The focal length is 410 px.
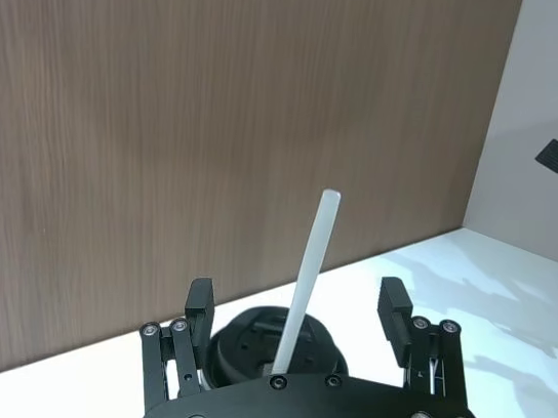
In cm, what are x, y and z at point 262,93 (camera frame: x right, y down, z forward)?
(-1.7, -11.6, 40.4)

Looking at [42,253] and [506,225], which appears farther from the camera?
[506,225]

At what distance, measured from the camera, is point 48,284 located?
331 mm

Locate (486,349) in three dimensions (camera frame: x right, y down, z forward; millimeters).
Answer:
(234, 159, 450)

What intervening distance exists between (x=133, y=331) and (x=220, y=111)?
233 mm

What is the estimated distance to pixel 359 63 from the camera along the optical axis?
0.478 metres

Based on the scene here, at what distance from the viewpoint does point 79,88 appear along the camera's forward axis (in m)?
0.297

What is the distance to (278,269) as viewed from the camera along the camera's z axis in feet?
1.673

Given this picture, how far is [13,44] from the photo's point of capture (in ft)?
0.866

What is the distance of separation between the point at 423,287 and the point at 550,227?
0.339 meters

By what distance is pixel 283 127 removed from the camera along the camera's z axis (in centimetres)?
43.8

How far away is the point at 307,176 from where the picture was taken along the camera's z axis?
488mm

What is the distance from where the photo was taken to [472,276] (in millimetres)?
634

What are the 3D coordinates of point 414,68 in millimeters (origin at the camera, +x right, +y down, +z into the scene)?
(187, -194, 550)

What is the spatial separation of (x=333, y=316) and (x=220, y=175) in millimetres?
209

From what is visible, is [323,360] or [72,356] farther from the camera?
[72,356]

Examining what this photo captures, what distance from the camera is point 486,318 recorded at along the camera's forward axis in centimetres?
51.8

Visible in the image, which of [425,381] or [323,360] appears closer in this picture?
[425,381]

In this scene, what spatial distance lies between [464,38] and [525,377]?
18.66 inches

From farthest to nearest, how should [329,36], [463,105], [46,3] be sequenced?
[463,105]
[329,36]
[46,3]

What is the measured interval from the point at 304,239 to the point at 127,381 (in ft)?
0.871

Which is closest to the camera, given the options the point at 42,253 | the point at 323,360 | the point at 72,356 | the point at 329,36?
the point at 323,360

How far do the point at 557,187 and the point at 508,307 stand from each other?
29.1 centimetres
